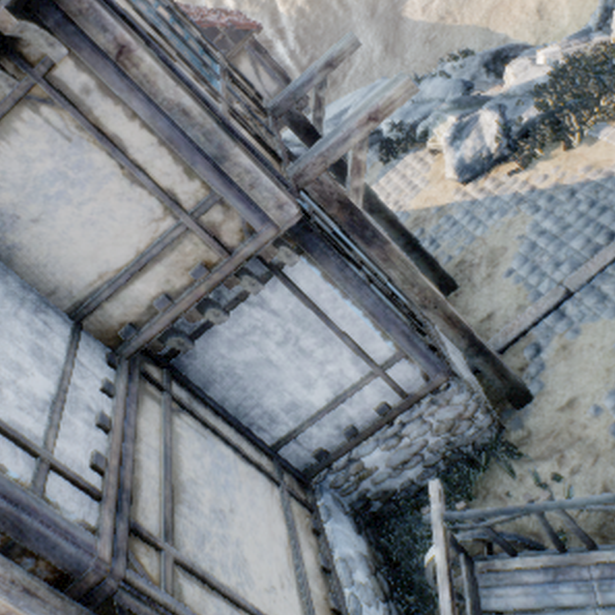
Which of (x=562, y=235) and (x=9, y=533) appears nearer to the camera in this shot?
(x=9, y=533)

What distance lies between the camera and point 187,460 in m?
6.43

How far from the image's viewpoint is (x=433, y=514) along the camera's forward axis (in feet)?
19.2

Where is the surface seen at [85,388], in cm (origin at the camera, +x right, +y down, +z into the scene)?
(-192, 66, 576)

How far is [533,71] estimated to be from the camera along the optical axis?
41.1 ft

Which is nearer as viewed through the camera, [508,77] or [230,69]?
[230,69]

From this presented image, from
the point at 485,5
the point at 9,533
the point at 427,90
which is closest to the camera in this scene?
the point at 9,533

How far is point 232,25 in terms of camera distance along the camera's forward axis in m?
19.5

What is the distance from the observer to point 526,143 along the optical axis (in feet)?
37.1

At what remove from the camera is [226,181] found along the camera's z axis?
5741 mm

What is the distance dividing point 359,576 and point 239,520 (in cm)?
166

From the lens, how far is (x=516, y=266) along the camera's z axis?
32.8 ft

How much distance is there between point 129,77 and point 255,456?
4.46 meters

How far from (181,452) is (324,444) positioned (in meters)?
2.36

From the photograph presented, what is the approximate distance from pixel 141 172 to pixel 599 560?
4.93 metres

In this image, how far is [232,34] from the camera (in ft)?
65.5

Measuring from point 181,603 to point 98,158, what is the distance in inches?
137

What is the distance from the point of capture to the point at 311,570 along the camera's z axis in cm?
711

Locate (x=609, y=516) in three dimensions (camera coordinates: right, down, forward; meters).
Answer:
(2.84, 1.90, 7.00)

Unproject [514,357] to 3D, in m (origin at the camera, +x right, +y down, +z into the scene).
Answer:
(2.62, 0.55, 8.98)

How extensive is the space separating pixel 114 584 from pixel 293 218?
127 inches

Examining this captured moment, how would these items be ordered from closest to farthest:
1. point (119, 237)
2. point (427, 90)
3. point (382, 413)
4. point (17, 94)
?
point (17, 94) → point (119, 237) → point (382, 413) → point (427, 90)

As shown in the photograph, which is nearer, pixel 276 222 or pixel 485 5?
pixel 276 222
